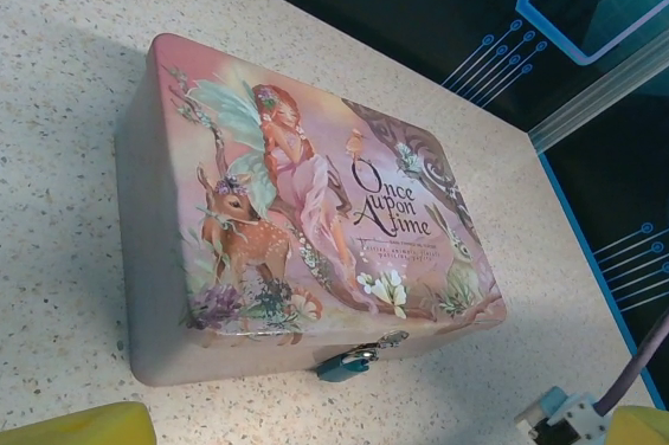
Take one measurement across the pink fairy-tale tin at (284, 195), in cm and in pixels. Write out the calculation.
Real span ≈ 24.7 cm
Edges: (121, 214), (452, 177)
Span in pixels = sqrt((452 - 121)^2 + (214 - 177)^2) = 333 px
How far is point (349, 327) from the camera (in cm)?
23.9
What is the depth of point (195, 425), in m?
0.249
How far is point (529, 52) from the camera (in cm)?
72.3
